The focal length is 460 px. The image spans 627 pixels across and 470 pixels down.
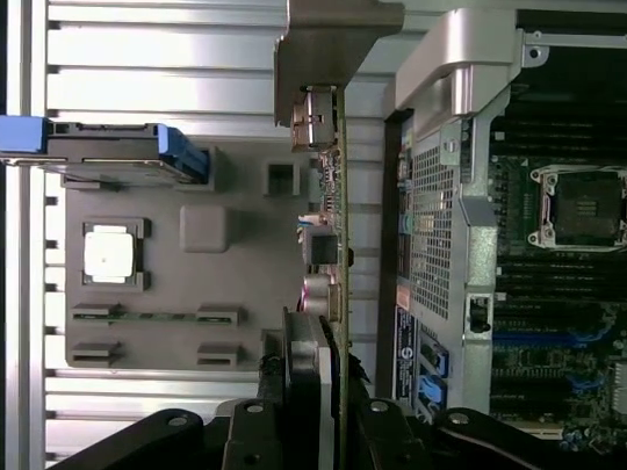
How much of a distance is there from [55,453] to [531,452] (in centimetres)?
46.0

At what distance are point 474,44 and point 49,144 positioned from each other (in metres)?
0.245

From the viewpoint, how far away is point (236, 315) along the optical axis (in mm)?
387

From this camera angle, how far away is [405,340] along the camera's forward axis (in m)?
0.409

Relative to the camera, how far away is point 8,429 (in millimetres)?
410

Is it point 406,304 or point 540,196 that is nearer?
point 406,304

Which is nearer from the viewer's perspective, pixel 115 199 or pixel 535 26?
pixel 535 26

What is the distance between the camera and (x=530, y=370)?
415 millimetres

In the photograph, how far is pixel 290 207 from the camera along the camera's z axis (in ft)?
1.351

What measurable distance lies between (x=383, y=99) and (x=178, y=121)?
187mm

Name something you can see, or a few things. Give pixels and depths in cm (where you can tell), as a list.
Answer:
- holder (196, 289): 40.9 cm
- case wall (435, 208): 31.0 cm
- gpu (333, 217)

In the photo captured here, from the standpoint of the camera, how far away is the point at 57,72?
1.328 feet

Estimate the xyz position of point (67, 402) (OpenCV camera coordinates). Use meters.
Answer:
(-0.230, 0.157, 0.413)

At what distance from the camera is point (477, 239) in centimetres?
25.5

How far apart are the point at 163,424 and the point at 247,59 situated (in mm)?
374

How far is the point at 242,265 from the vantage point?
411 millimetres

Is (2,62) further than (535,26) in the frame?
Yes

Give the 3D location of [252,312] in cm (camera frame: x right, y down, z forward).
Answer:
(-5.6, 7.1, 41.3)
